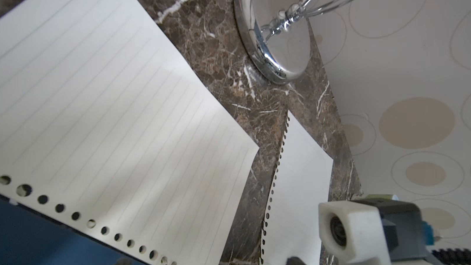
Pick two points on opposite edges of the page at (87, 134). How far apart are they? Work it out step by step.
Real size ≈ 15.9 cm
Endpoints: (50, 217), (145, 11)
Size in the image = √((145 - 50)² + (217 - 11)²) = 227 px
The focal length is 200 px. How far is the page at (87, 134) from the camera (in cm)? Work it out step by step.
Distance = focal length · real size / size in the image = 200 · 15.9 / 227 = 14.0 cm
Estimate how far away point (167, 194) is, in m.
0.162
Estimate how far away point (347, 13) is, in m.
0.377
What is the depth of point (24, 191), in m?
0.111
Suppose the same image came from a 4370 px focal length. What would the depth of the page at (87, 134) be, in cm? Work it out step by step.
Distance = focal length · real size / size in the image = 4370 · 15.9 / 227 = 306.1 cm
